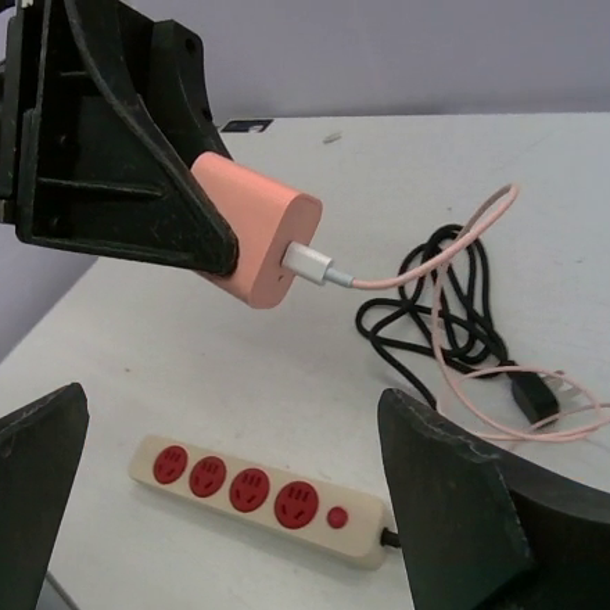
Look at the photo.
Edge to edge, how wide is the power strip @ (341, 520)? I need it in inches.
Somewhere near 1.8in.

Please estimate how far the power strip @ (341, 520) lies from the pink charger plug @ (271, 215). I need it in inches.
I'd say 10.9in.

Which has the larger depth value, the power strip @ (341, 520) or the pink charger plug @ (271, 215)?
It would be the power strip.

